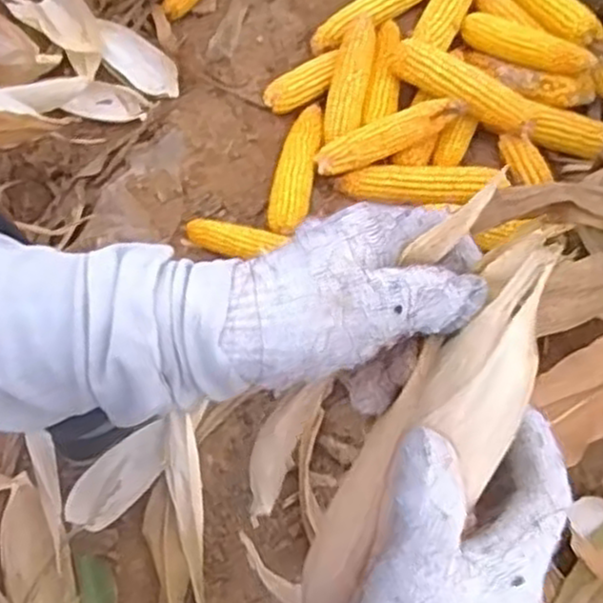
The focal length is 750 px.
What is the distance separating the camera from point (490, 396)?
13.02 inches

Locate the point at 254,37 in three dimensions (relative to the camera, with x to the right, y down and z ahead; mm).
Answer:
(-68, -376, 1050)

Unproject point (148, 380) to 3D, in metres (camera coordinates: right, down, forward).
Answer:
(-0.069, 0.035, 0.334)

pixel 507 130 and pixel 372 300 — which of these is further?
pixel 507 130

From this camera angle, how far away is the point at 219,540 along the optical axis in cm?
82.7

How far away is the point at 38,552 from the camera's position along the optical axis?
30.54 inches

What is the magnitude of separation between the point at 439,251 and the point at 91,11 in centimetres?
91.3

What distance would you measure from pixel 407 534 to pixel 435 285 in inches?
4.35

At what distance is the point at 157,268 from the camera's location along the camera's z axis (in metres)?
0.336

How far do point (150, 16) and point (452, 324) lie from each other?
3.052ft

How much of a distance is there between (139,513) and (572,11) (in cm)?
82.9

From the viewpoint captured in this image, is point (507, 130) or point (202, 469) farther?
point (507, 130)

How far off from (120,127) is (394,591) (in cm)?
85.3

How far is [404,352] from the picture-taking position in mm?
363

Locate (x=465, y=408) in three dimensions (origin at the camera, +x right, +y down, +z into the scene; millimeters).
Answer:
(70, 46, 335)

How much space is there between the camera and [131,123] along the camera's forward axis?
3.413 feet

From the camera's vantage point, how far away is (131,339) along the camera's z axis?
323 millimetres

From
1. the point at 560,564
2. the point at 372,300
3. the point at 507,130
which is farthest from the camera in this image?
the point at 507,130

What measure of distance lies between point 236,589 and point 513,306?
1.927 feet

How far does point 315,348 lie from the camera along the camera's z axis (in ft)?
1.078

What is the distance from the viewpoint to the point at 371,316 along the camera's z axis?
1.069 feet

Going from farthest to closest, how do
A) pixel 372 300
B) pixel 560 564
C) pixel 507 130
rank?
pixel 507 130, pixel 560 564, pixel 372 300
